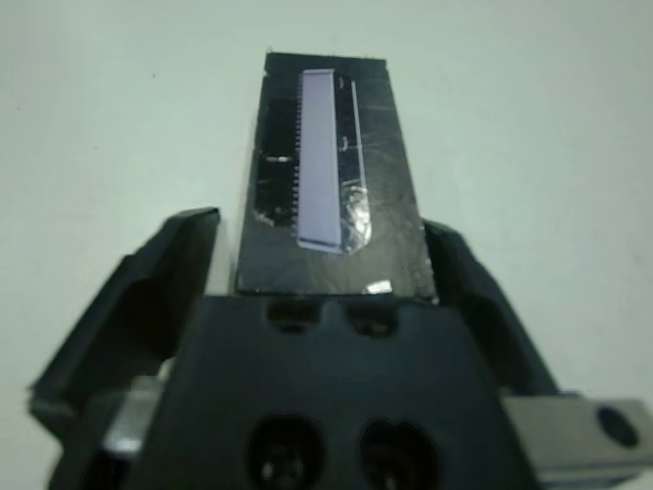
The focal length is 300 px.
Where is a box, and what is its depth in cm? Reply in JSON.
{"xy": [332, 225], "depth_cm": 8.4}
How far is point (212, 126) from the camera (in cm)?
14.2
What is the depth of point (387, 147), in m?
0.098
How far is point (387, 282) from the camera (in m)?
0.077
